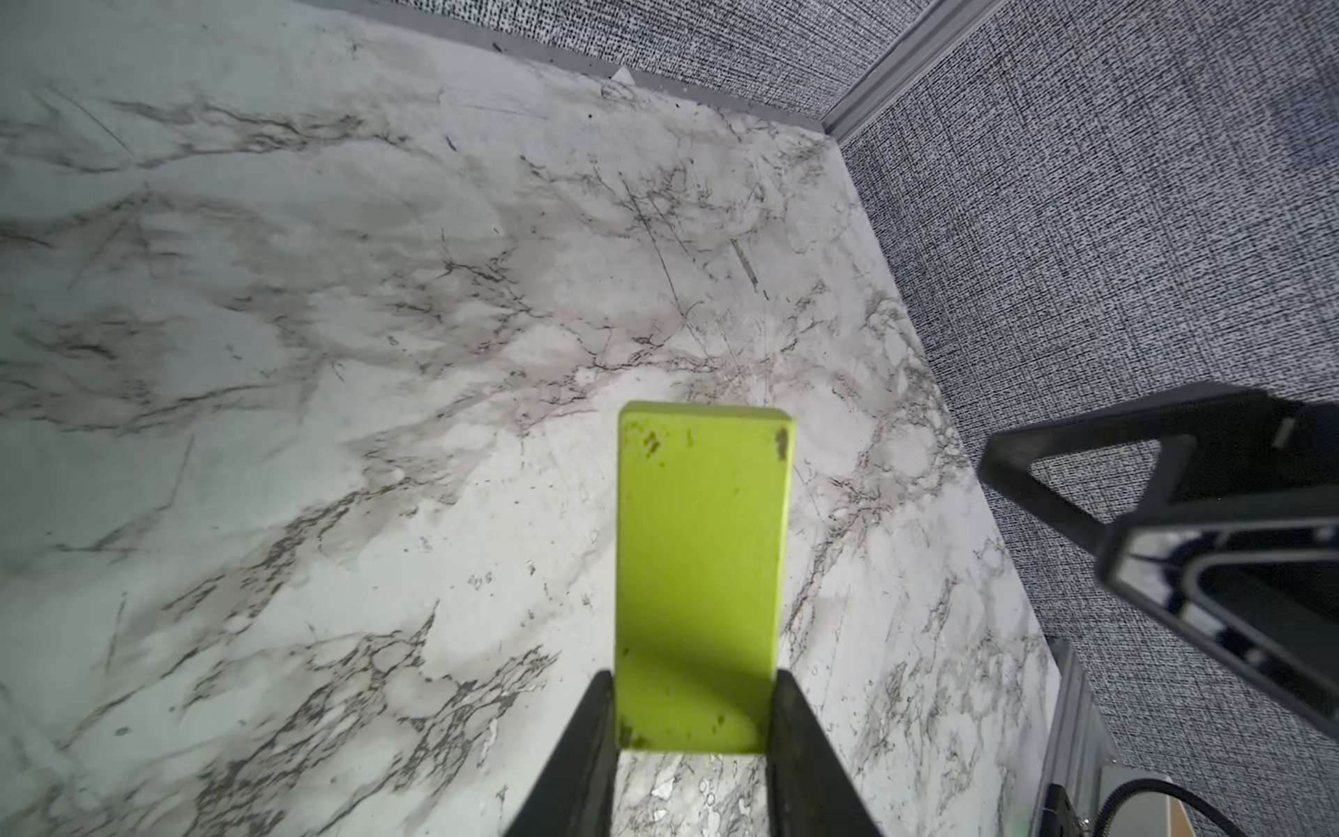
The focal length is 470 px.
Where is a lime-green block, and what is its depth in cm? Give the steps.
Position in the image: (704, 460)
Edge pixels: (691, 751), (708, 405)
Size in the image = √((708 - 691)² + (751 - 405)²) = 346 px
Real size ≈ 5.9 cm
Depth = focal length × real size / size in the image = 470 × 5.9 / 346 = 8.0 cm
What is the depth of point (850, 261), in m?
0.525
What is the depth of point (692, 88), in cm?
43.2
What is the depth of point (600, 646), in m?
0.232
